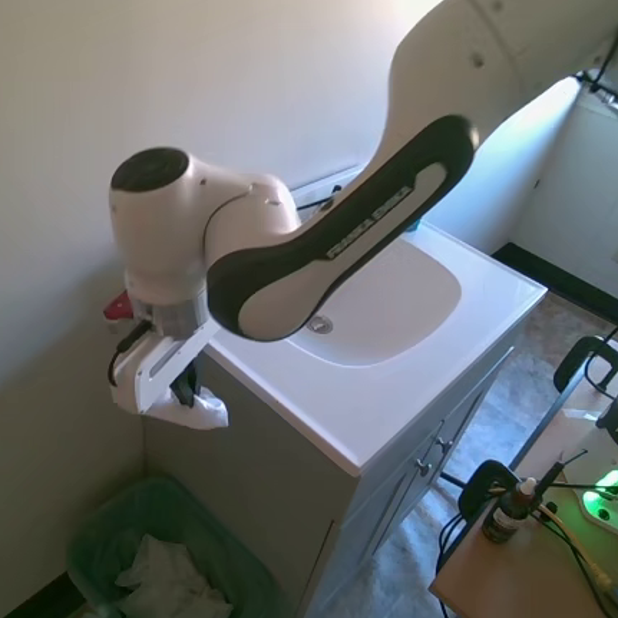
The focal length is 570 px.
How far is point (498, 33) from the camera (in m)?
0.423
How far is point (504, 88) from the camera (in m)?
0.441
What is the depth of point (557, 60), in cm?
43.5
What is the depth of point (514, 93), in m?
0.447
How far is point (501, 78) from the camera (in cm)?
43.6
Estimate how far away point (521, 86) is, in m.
0.443
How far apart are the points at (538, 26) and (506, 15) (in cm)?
2.5
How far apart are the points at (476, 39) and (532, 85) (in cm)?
5.9
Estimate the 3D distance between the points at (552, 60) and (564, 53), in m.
0.010
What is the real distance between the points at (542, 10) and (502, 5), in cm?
2.9
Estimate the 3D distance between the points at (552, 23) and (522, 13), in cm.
2.3
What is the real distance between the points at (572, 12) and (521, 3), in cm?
3.8
